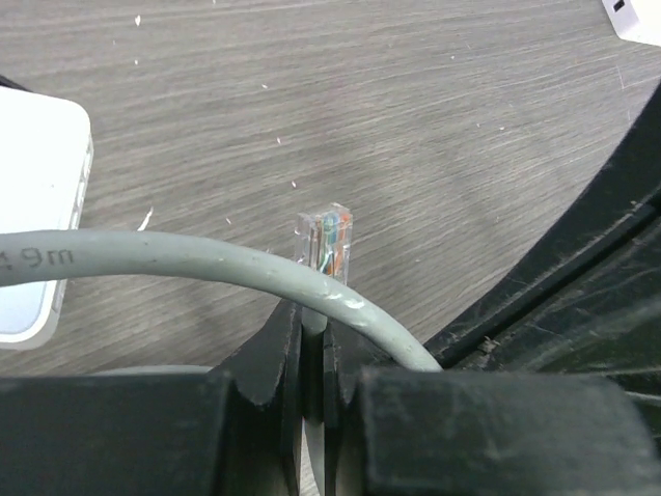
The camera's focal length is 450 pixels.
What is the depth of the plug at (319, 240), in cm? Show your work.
Actual span ≈ 1.2 cm
Edge pixels: (297, 238), (350, 244)
Span in the image = √((350 - 297)² + (244 - 238)²) = 53 px
Distance from the camera = focal length × actual span / span in the image = 450 × 1.2 / 53 = 10.2 cm
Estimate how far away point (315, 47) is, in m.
0.28
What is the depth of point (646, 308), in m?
0.08
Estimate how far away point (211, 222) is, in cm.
22.0
